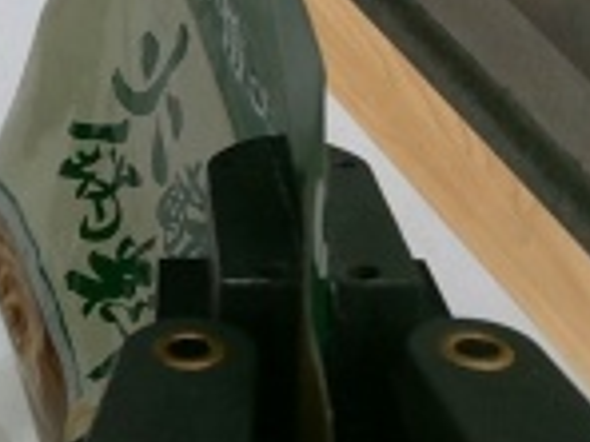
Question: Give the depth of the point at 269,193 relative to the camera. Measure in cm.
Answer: 9.5 centimeters, roughly.

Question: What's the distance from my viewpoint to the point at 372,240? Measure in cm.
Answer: Depth: 9.1 centimeters.

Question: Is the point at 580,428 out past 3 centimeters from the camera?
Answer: yes

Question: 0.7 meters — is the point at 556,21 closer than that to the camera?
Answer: no

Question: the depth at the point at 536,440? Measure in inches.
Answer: 2.5 inches from the camera.

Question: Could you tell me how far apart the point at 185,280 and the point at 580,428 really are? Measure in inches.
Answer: roughly 1.7 inches

